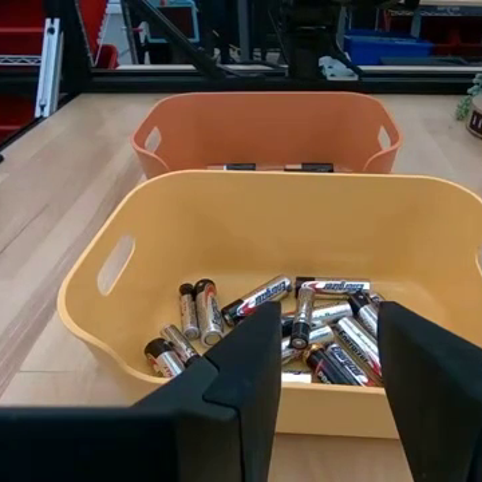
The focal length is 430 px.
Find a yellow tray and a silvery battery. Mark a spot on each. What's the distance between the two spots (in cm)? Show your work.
Yellow tray: pixel (236, 228), depth ≈ 28.9 cm
Silvery battery: pixel (328, 287), depth ≈ 28.3 cm
Offset in the image plane ≈ 7.2 cm
Depth offset = 28.9 − 28.3 = 0.6 cm
Distance = √(offset in the image plane² + depth offset²) = √(7.2² + 0.6²) = 7.2 cm
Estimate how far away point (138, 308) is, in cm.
25.0
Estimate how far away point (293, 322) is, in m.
0.253
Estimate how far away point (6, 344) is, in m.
0.257
